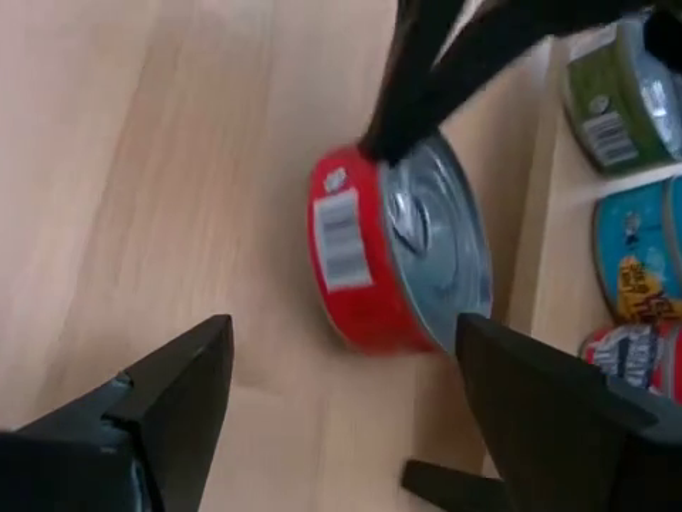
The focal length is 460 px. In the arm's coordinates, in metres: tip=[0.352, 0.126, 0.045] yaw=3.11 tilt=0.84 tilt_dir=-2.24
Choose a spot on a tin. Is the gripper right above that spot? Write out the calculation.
Tin: pixel (397, 270)
Where the gripper would land: (237, 350)
Error right in the image ≈ 0.028 m
Error up in the image ≈ 0.022 m
Image right, in the arm's axes = (cos(yaw), sin(yaw)) = (cos(3.11), sin(3.11)) = (-1.000, 0.032)
Image up, in the arm's axes = (-sin(yaw), cos(yaw)) = (-0.032, -1.000)
Move = error right × image right + error up × image up = 0.028 × (-1.000, 0.032) + 0.022 × (-0.032, -1.000) = (-0.029, -0.021) m
Target = tip + move = (0.352, 0.126) + (-0.029, -0.021) = (0.323, 0.105) m
Length of the move = √((-0.029)² + (-0.021)²) = 0.036 m
Lined up (within 0.02 m)? 0.036 ≥ 0.02, so no
